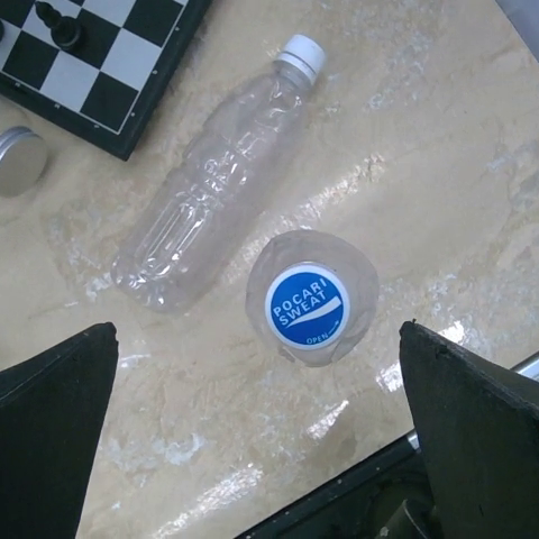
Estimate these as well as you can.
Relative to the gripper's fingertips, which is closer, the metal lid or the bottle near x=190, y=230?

The bottle.

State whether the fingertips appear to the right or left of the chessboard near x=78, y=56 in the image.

Right.

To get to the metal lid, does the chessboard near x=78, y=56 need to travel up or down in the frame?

Down.

